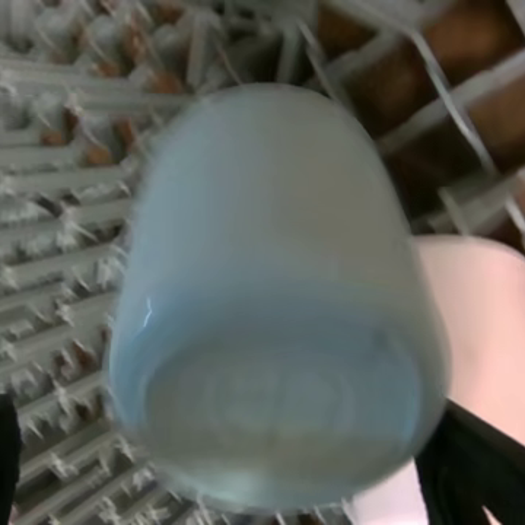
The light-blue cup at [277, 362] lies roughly 2.7 centimeters from the fingertips.
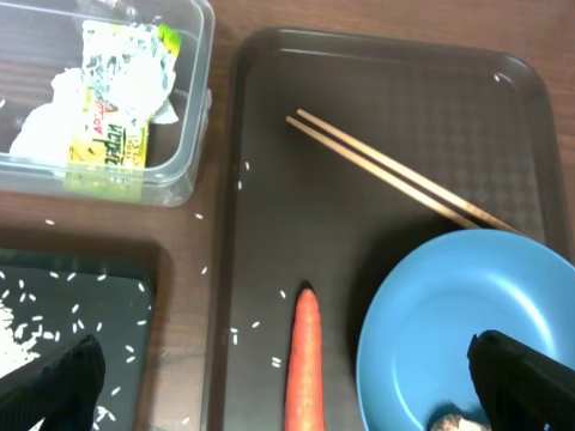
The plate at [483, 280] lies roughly 27.0 centimeters from the fingertips.
